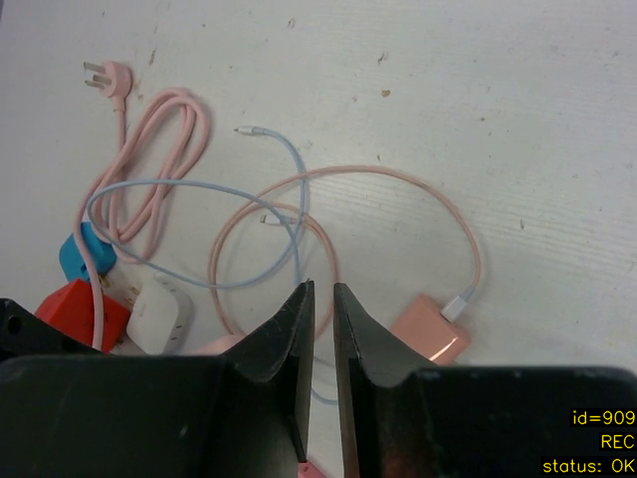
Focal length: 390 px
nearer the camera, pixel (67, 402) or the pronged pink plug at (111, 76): Pixel (67, 402)
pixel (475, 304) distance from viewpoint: 25cm
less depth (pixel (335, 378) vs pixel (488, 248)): Pixel (488, 248)
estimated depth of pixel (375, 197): 29cm
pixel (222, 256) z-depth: 34cm
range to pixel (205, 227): 35cm
